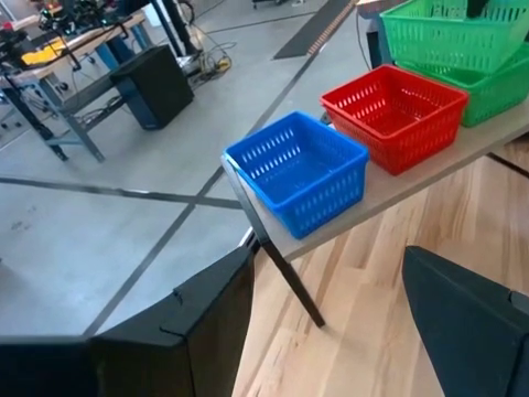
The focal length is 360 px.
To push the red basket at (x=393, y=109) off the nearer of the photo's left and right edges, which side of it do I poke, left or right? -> Left
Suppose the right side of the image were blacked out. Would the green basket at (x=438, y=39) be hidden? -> Yes
